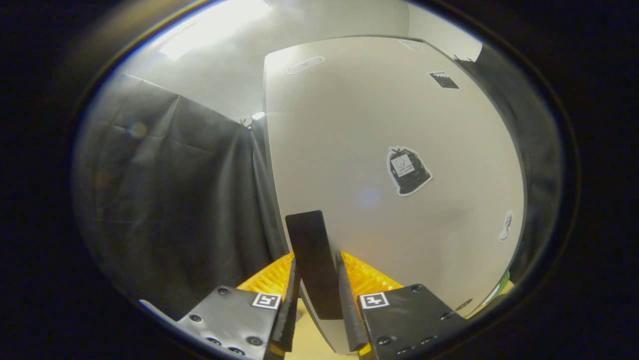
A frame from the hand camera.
(1) Determine whether the spot at (192,205) or the spot at (245,242) is closer to the camera.
Solution: the spot at (192,205)
(2) The spot at (186,146) — depth? Use centimetres.
Solution: 49.9 centimeters
(3) Does the spot at (268,291) lie farther from the camera than the spot at (237,233)? Write 1 for yes and 0 for no.
Solution: 0
(4) Check the photo: how much farther is the spot at (218,210) than the spot at (206,237)? Use centimetres.
Solution: 11.2 centimeters
(5) Between the spot at (268,291) and the spot at (245,242), what's the distance? Use centimetres.
Solution: 71.8 centimeters
(6) How distant is the spot at (237,233) from the spot at (186,146)? Use centimetres.
Solution: 51.1 centimeters
